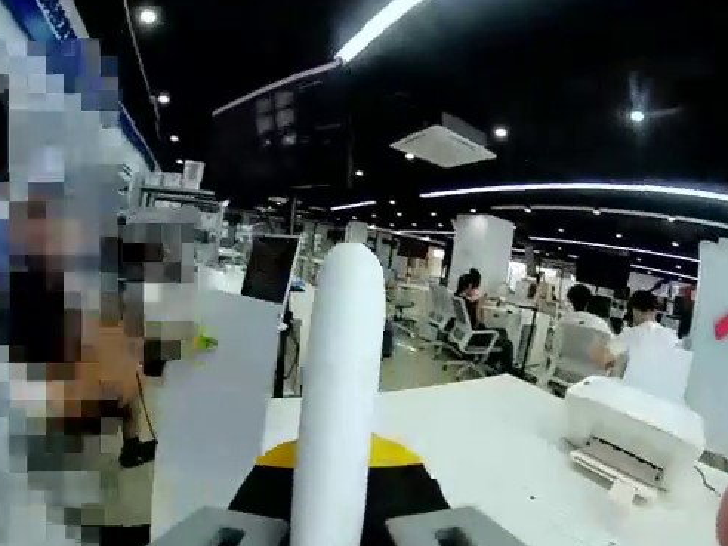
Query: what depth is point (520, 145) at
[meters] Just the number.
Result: 3.29
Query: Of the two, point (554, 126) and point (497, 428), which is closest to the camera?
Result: point (497, 428)
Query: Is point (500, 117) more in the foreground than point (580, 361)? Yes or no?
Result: no
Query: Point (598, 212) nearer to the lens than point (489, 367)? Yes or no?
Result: no
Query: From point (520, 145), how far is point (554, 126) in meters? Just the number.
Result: 0.68
